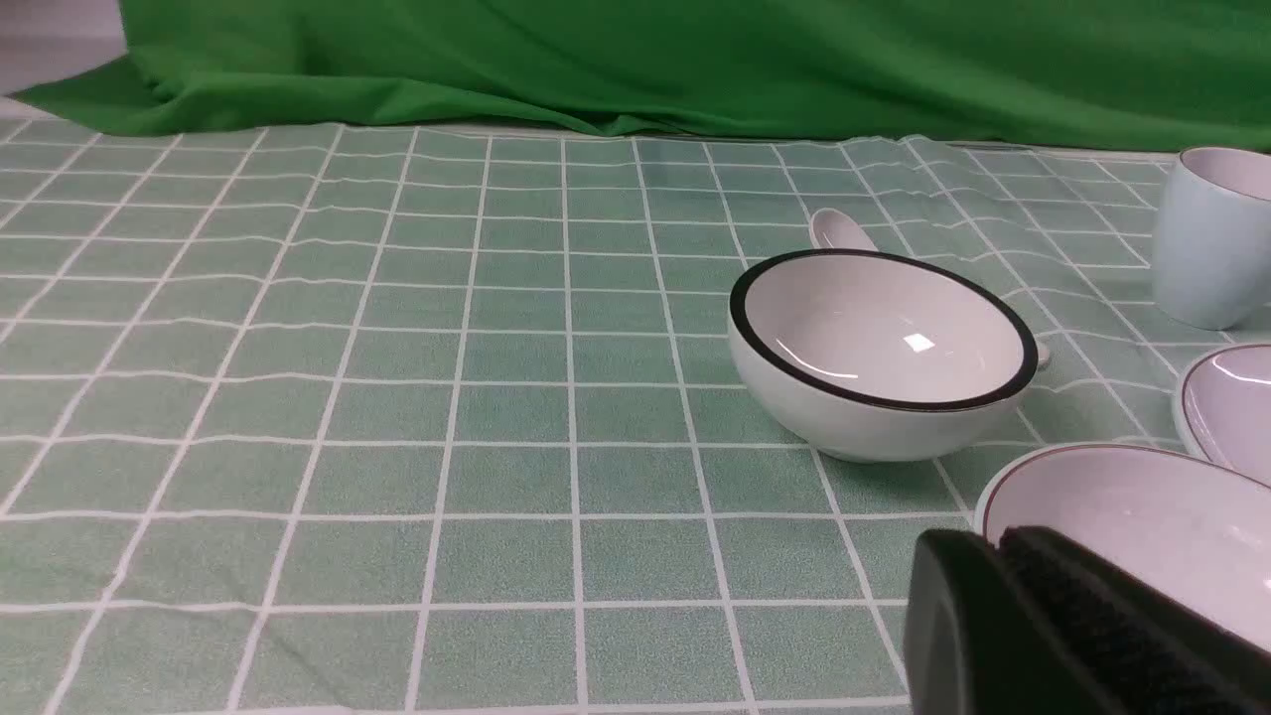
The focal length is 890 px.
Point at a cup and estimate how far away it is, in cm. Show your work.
Location: (1211, 254)
Endpoints: (1211, 147), (1211, 329)
Span in the image = 329 − 147 = 182 px
True span ≈ 9.2 cm
Distance = focal length × true span ÷ span in the image = 890 × 9.2 ÷ 182 = 45.0 cm
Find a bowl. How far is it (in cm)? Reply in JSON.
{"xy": [1149, 504], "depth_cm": 31.6}
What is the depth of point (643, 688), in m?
0.262
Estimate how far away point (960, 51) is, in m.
0.616
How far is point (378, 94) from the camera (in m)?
0.577
